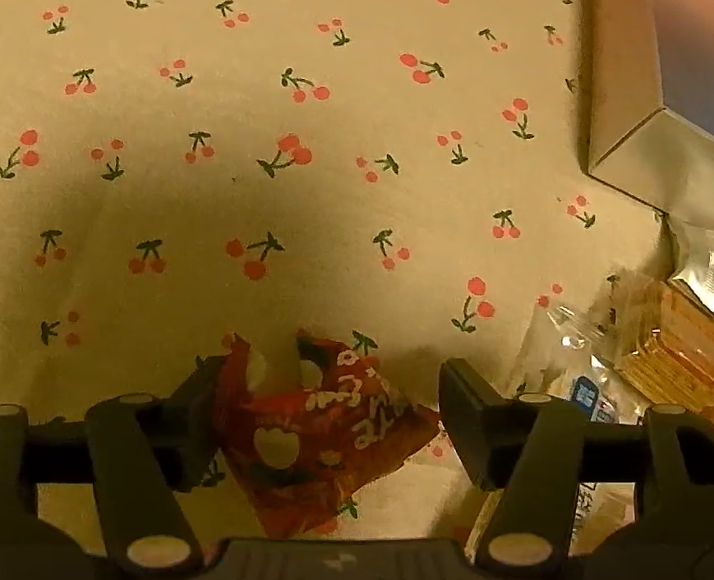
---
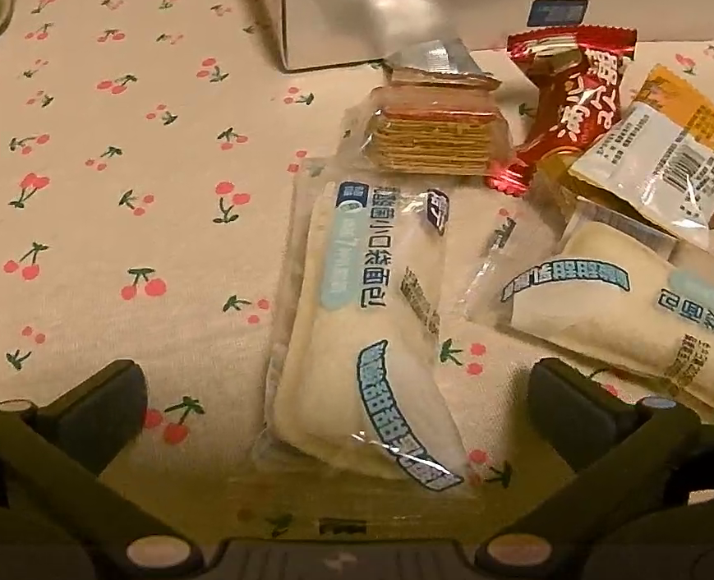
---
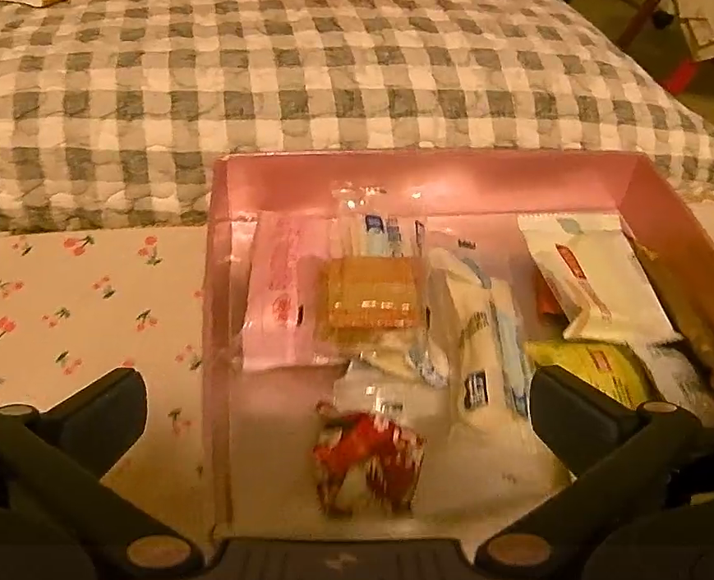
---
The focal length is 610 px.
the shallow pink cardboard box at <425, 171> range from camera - 33 centimetres.
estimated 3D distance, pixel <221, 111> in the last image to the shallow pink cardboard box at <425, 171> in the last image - 12 centimetres.
